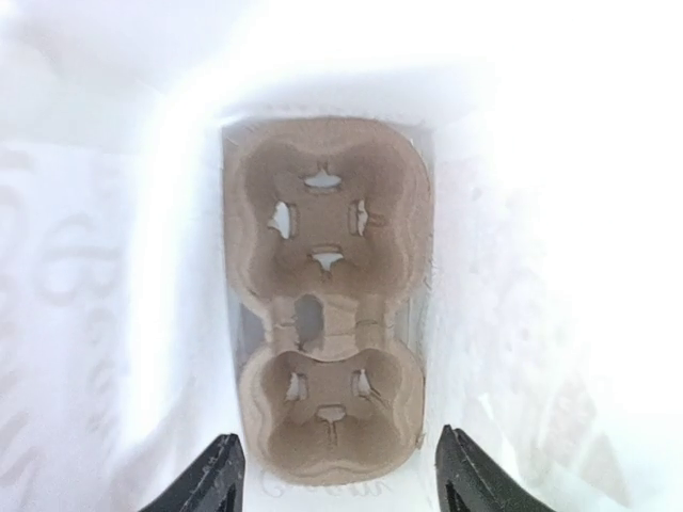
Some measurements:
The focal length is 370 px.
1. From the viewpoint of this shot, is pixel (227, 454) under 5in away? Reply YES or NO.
YES
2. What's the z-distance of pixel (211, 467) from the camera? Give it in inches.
about 2.8in
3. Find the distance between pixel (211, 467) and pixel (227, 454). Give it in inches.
about 0.3in
